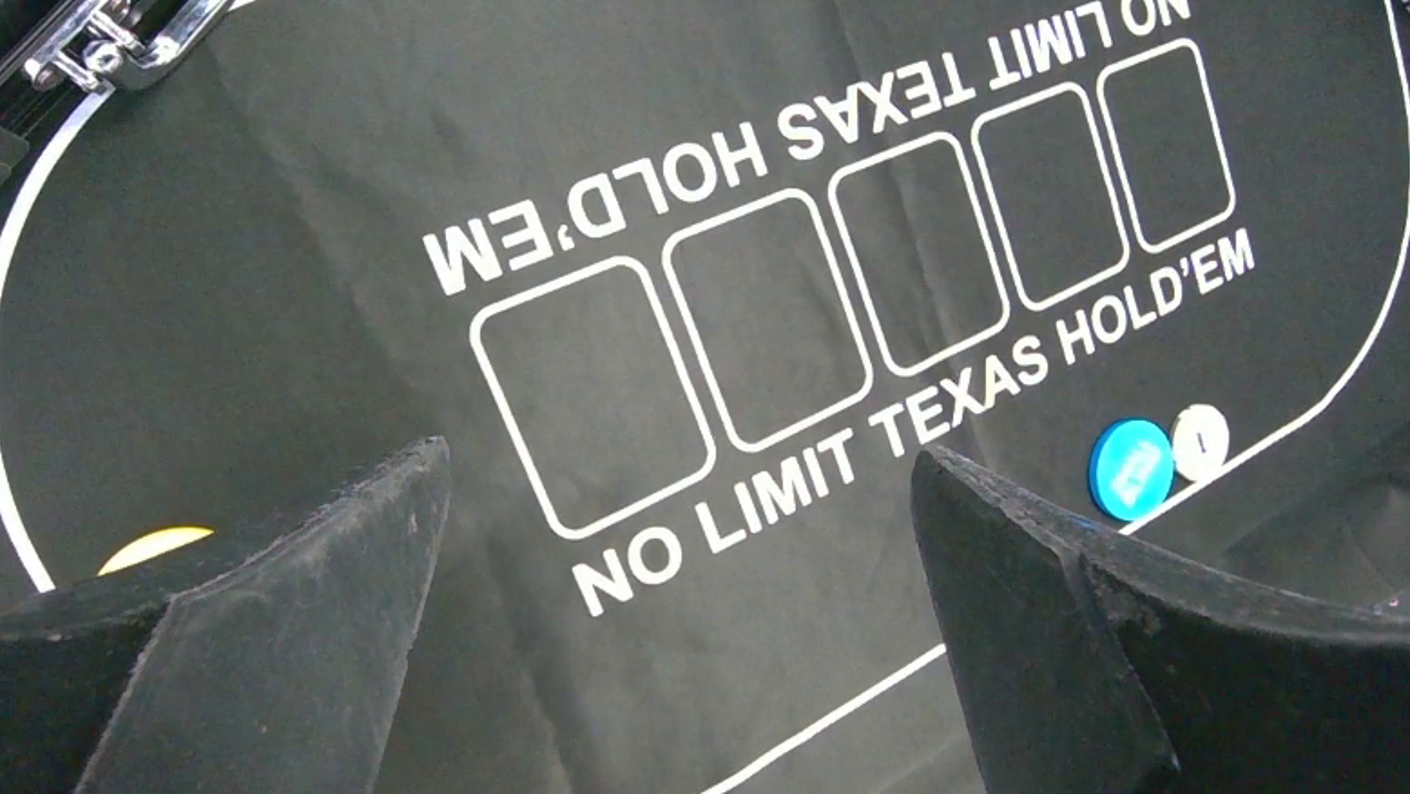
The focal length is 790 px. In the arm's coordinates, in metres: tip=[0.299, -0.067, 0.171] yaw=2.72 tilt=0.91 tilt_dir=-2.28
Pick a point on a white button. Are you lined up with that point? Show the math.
White button: pixel (1202, 432)
Going straight down, the gripper lands at: (541, 405)
Gap right in the image ≈ 0.341 m
Gap up in the image ≈ -0.020 m
Image right, in the arm's axes = (cos(yaw), sin(yaw)) = (cos(2.72), sin(2.72)) = (-0.912, 0.409)
Image up, in the arm's axes = (-sin(yaw), cos(yaw)) = (-0.409, -0.912)
Move = gap right * image right + gap up * image up = 0.341 * (-0.912, 0.409) + (-0.020) * (-0.409, -0.912) = (-0.303, 0.158) m
Target = tip + move = (0.299, -0.067) + (-0.303, 0.158) = (-0.004, 0.091) m
Distance to move = sqrt((-0.303)^2 + 0.158^2) = 0.342 m
Lined up (within 0.02 m)? 0.342 >= 0.02, so no
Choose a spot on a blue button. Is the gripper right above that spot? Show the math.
Blue button: pixel (1133, 454)
Going straight down, the gripper lands at: (541, 405)
Gap right in the image ≈ 0.289 m
Gap up in the image ≈ -0.029 m
Image right, in the arm's axes = (cos(yaw), sin(yaw)) = (cos(2.72), sin(2.72)) = (-0.912, 0.409)
Image up, in the arm's axes = (-sin(yaw), cos(yaw)) = (-0.409, -0.912)
Move = gap right * image right + gap up * image up = 0.289 * (-0.912, 0.409) + (-0.029) * (-0.409, -0.912) = (-0.252, 0.145) m
Target = tip + move = (0.299, -0.067) + (-0.252, 0.145) = (0.047, 0.078) m
Distance to move = sqrt((-0.252)^2 + 0.145^2) = 0.291 m
Lined up (within 0.02 m)? 0.291 >= 0.02, so no
